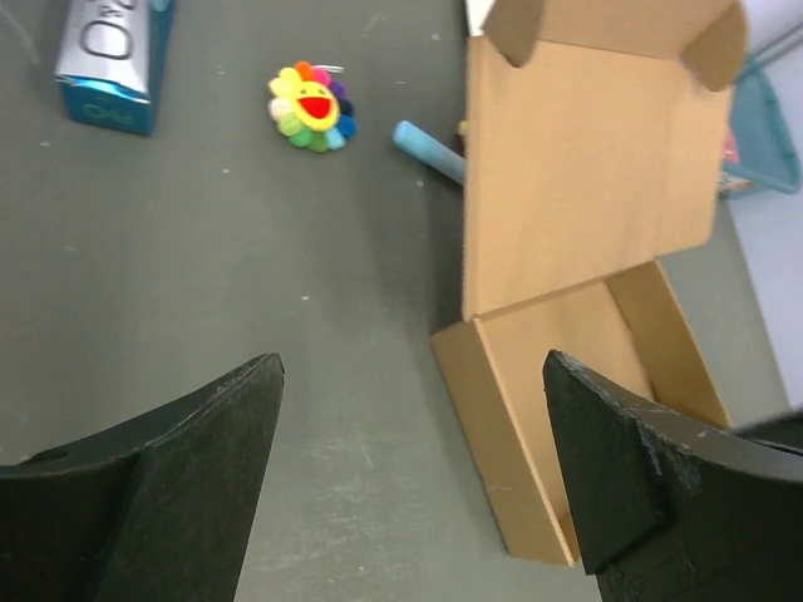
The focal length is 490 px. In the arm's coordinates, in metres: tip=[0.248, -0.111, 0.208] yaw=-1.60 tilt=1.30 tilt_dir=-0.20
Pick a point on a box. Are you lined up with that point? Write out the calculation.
Box: at (109, 65)
Spot straight below the gripper: (253, 432)
Gap right in the image ≈ -0.119 m
Gap up in the image ≈ 0.192 m
Image right, in the arm's axes = (cos(yaw), sin(yaw)) = (cos(-1.60), sin(-1.60)) = (-0.029, -1.000)
Image up, in the arm's axes = (-sin(yaw), cos(yaw)) = (1.000, -0.029)
Move = gap right × image right + gap up × image up = -0.119 × (-0.029, -1.000) + 0.192 × (1.000, -0.029) = (0.195, 0.113) m
Target = tip + move = (0.248, -0.111) + (0.195, 0.113) = (0.443, 0.002) m
Distance to move = √(0.195² + 0.113²) = 0.225 m
Lined up (within 0.02 m)? 0.225 ≥ 0.02, so no
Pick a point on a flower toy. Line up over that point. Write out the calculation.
Flower toy: at (310, 109)
Spot straight below the gripper: (253, 432)
Gap right in the image ≈ 0.008 m
Gap up in the image ≈ 0.241 m
Image right, in the arm's axes = (cos(yaw), sin(yaw)) = (cos(-1.60), sin(-1.60)) = (-0.029, -1.000)
Image up, in the arm's axes = (-sin(yaw), cos(yaw)) = (1.000, -0.029)
Move = gap right × image right + gap up × image up = 0.008 × (-0.029, -1.000) + 0.241 × (1.000, -0.029) = (0.241, -0.015) m
Target = tip + move = (0.248, -0.111) + (0.241, -0.015) = (0.489, -0.126) m
Distance to move = √(0.241² + (-0.015)²) = 0.241 m
Lined up already (within 0.02 m)? 0.241 ≥ 0.02, so no
